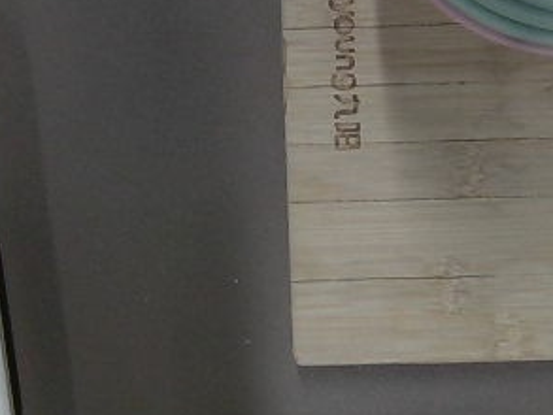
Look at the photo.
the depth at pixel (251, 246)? 0.353 meters.
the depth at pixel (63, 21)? 0.357 meters.
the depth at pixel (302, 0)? 0.333 meters.
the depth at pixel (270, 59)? 0.348 meters.
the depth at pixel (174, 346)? 0.359 meters.
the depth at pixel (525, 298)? 0.331 meters.
